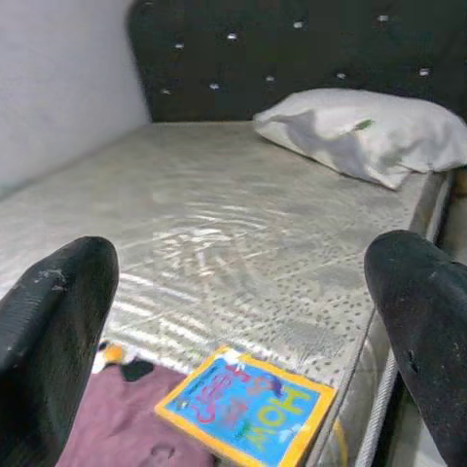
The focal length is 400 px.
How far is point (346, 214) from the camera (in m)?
0.867
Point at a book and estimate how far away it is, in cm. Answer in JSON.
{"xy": [257, 413], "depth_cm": 46.7}
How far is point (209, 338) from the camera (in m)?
0.619
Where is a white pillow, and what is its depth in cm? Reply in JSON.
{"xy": [374, 136], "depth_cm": 95.1}
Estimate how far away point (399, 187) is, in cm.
93.1
